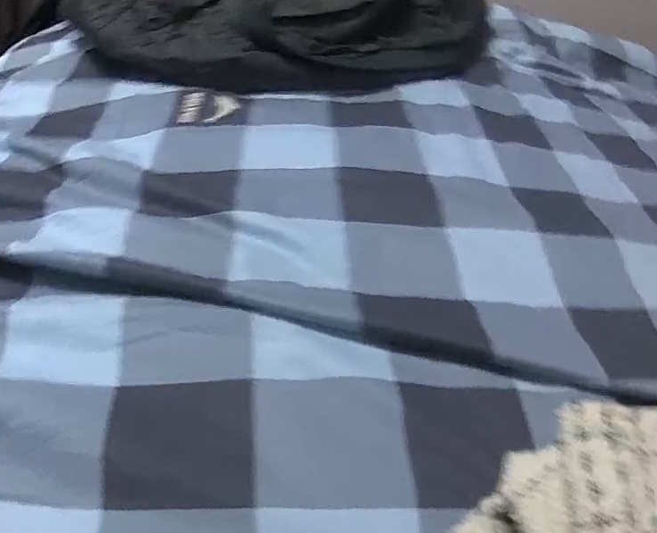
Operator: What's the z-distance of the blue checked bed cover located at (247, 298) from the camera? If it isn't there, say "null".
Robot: Roughly 13.9 inches from the viewpoint.
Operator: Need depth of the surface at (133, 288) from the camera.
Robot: The camera is 14.0 inches from the surface at (133, 288).
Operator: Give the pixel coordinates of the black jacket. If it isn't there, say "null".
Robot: (282, 12)
